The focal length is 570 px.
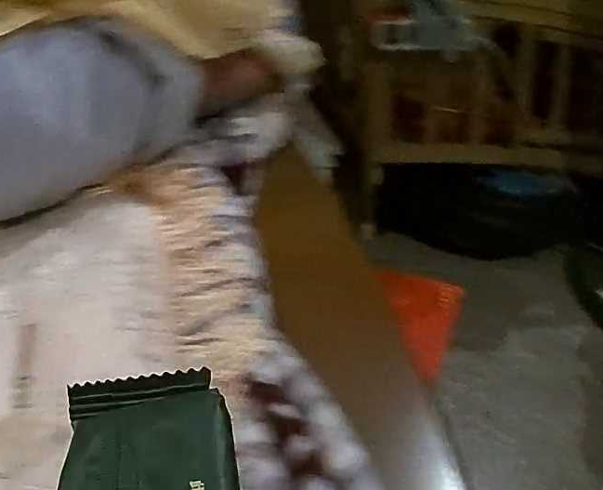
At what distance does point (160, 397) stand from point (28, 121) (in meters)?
0.292

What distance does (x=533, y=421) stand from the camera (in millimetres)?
824

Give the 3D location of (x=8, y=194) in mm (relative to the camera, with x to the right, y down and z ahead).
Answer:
(-195, -43, 359)

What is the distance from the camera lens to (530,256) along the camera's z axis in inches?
45.50

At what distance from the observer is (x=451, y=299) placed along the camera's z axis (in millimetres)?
863

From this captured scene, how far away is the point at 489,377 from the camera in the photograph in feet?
2.929

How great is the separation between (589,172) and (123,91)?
101.1cm

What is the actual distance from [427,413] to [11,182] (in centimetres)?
29.6

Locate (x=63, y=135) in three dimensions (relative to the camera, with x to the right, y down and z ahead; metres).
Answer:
(-0.151, -0.079, 0.357)

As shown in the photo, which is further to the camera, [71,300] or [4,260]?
[4,260]

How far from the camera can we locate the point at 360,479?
0.208 m

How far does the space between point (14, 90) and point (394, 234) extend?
3.014 feet

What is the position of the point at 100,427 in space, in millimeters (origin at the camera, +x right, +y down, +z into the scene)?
(-40, 36, 106)

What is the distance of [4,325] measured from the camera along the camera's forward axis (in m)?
0.307

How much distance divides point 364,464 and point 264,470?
0.043 metres

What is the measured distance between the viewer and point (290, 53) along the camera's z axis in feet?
1.537

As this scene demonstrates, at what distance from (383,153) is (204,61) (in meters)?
0.661

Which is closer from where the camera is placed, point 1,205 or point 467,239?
point 1,205

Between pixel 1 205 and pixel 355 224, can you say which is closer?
pixel 1 205

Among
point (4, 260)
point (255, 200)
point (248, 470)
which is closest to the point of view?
point (248, 470)

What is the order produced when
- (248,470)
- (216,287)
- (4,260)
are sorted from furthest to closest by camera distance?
(4,260) > (216,287) > (248,470)

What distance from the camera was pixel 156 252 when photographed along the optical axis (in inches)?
12.97

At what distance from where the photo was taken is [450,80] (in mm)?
965
